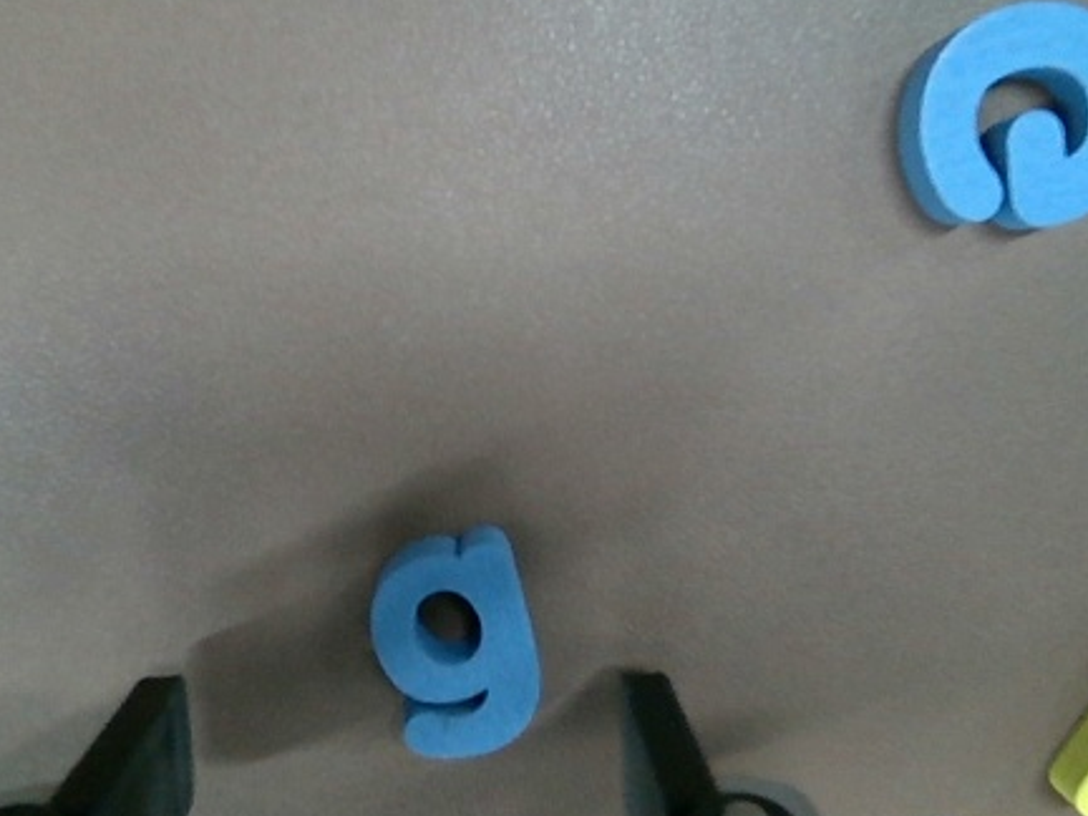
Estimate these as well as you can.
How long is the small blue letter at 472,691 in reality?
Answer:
Taking its longest dimension, the small blue letter at 472,691 measures about 34mm.
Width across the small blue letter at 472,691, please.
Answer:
Width-wise, the small blue letter at 472,691 comes in at 23mm.
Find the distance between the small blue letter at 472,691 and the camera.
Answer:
The camera is separated from the small blue letter at 472,691 by 144mm.
